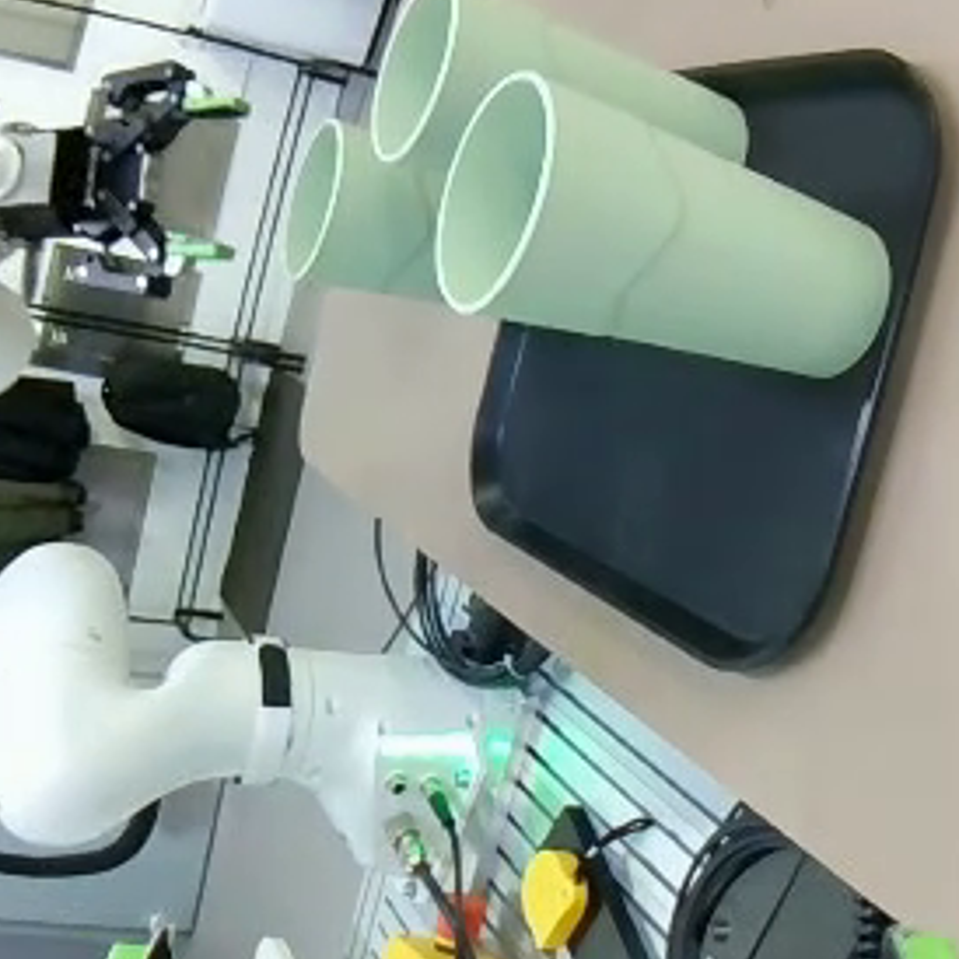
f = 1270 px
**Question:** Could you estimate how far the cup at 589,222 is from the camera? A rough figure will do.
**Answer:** 0.40 m

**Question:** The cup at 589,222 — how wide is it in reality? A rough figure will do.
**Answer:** 0.07 m

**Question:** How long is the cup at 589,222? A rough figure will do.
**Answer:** 0.17 m

